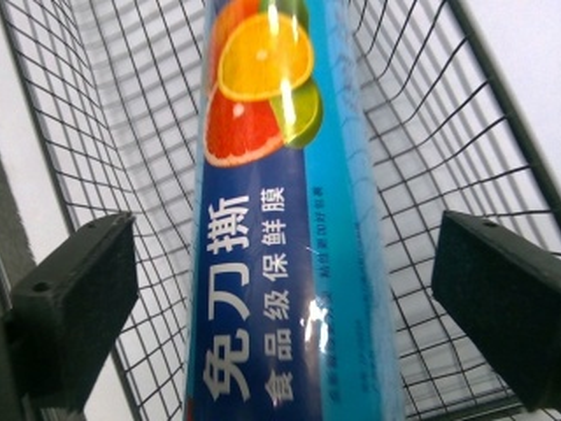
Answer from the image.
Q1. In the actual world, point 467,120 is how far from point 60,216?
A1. 226 mm

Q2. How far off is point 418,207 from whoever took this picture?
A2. 190 mm

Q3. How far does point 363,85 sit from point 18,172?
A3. 210 mm

